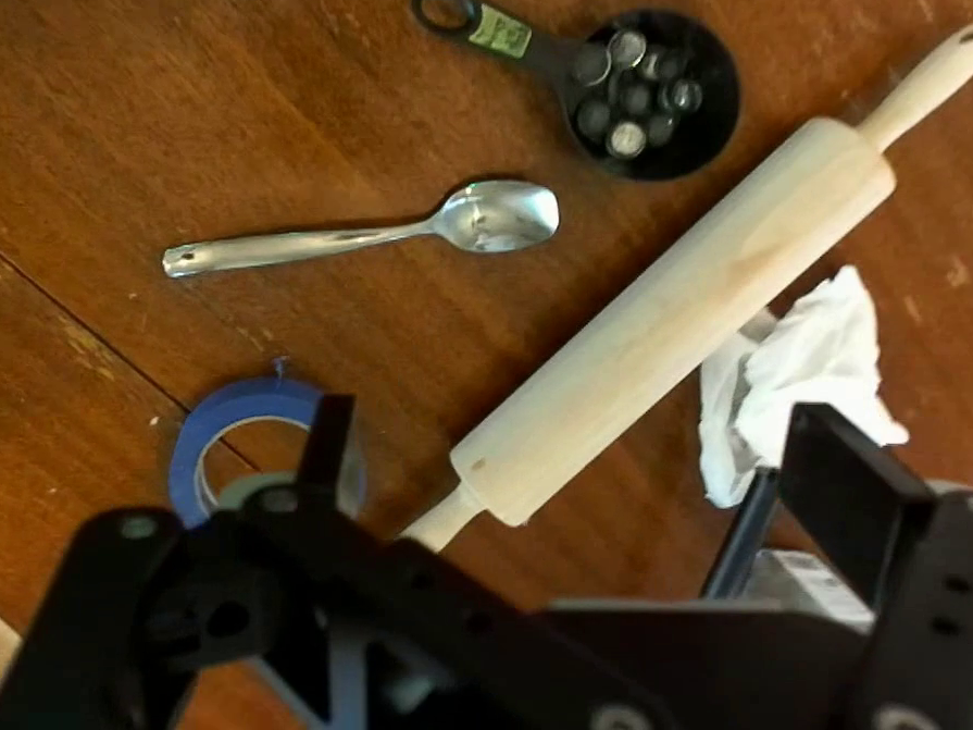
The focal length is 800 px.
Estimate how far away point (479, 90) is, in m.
0.42
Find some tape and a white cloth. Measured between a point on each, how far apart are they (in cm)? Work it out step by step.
Tape: at (184, 464), depth ≈ 43.4 cm
White cloth: at (814, 371), depth ≈ 47.0 cm
Offset in the image plane ≈ 36.4 cm
Depth offset = 47.0 - 43.4 = 3.6 cm
Distance = sqrt(offset in the image plane^2 + depth offset^2) = sqrt(36.4^2 + 3.6^2) = 36.6 cm
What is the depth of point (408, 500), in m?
0.49
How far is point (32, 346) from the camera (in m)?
0.43
